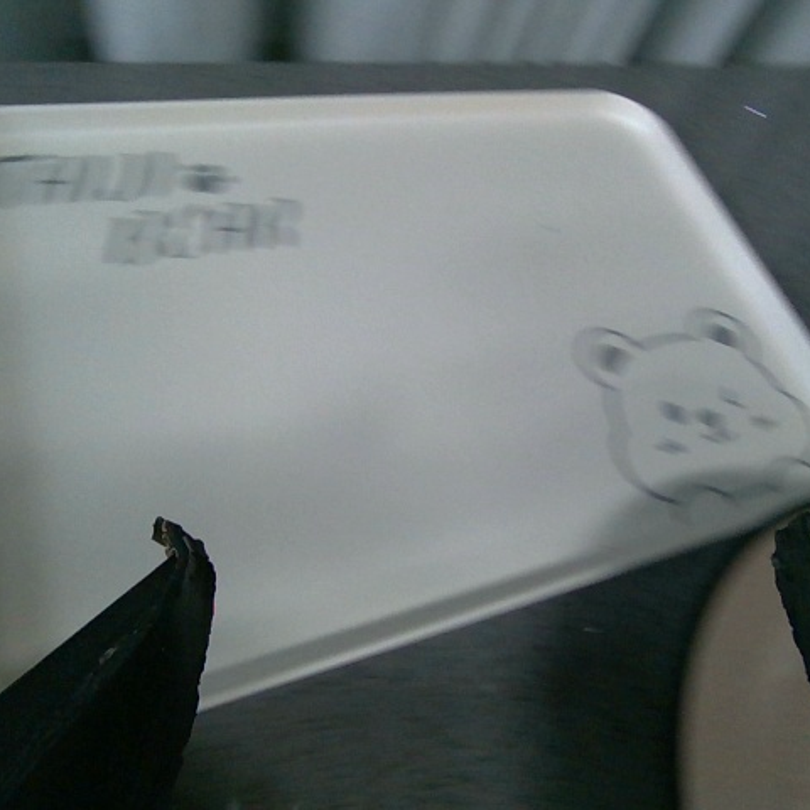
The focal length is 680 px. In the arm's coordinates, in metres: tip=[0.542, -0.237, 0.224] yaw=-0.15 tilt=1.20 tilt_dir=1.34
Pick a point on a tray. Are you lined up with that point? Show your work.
Tray: pixel (544, 346)
Spot straight below the gripper: (350, 753)
Offset right in the picture ≈ 0.076 m
Offset up in the picture ≈ 0.178 m
Picture right, in the arm's axes = (cos(yaw), sin(yaw)) = (cos(-0.15), sin(-0.15)) = (0.989, -0.149)
Picture up, in the arm's axes = (-sin(yaw), cos(yaw)) = (0.149, 0.989)
Move = offset right · picture right + offset up · picture up = 0.076 · (0.989, -0.149) + 0.178 · (0.149, 0.989) = (0.102, 0.165) m
New position = tip + move = (0.542, -0.237) + (0.102, 0.165) = (0.644, -0.072) m
Distance to move = √(0.102² + 0.165²) = 0.194 m
Lined up (within 0.02 m)? 0.194 ≥ 0.02, so no
